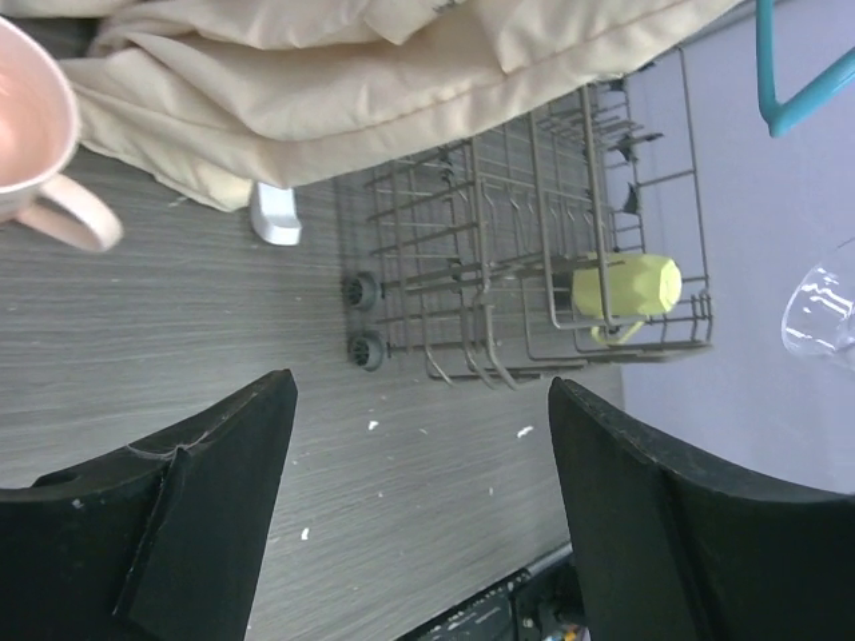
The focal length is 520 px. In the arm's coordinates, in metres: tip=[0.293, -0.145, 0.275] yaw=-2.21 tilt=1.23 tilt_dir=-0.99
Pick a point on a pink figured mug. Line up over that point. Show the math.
Pink figured mug: pixel (40, 120)
Spot straight below the gripper: (133, 404)
Offset right in the image ≈ -0.077 m
Offset up in the image ≈ 0.144 m
Image right, in the arm's axes = (cos(yaw), sin(yaw)) = (cos(-2.21), sin(-2.21)) = (-0.597, -0.803)
Image up, in the arm's axes = (-sin(yaw), cos(yaw)) = (0.803, -0.597)
Move = offset right × image right + offset up × image up = -0.077 × (-0.597, -0.803) + 0.144 × (0.803, -0.597) = (0.162, -0.024) m
New position = tip + move = (0.293, -0.145) + (0.162, -0.024) = (0.455, -0.169) m
Length of the move = √(0.162² + (-0.024)²) = 0.164 m
Lined up before moving (within 0.02 m)? 0.164 ≥ 0.02, so no
